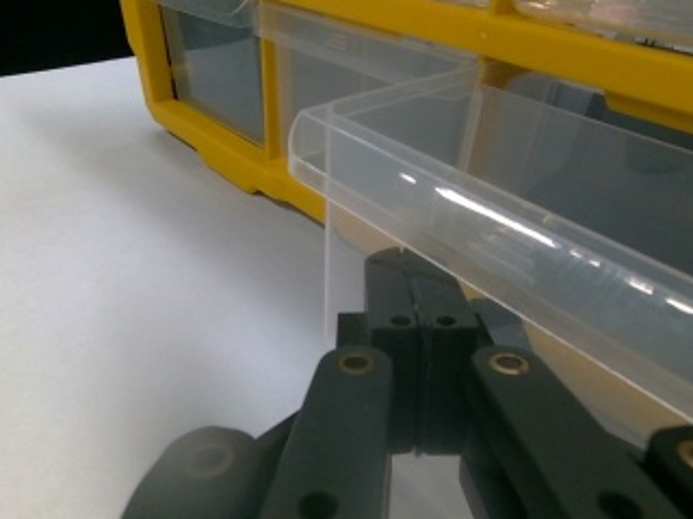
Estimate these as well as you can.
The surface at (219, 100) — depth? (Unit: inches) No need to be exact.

11 in

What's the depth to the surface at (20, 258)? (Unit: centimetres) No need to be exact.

23 cm

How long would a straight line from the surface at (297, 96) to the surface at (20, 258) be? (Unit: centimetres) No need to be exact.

15 cm

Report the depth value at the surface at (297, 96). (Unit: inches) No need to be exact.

9 in

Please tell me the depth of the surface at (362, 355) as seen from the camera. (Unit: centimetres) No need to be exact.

7 cm

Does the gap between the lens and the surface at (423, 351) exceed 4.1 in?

No

